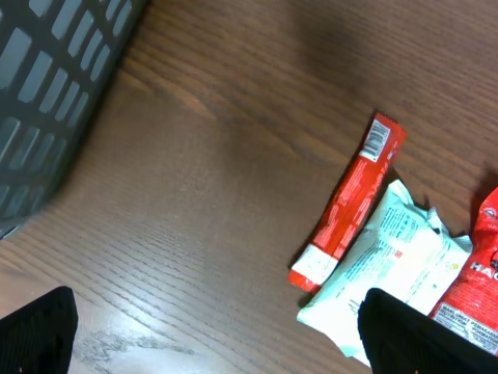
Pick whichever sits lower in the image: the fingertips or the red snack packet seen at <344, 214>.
the fingertips

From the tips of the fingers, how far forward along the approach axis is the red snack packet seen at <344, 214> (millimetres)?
161 millimeters

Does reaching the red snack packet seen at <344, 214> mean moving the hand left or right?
right

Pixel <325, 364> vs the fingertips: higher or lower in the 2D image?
lower

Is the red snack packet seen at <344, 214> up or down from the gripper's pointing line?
down

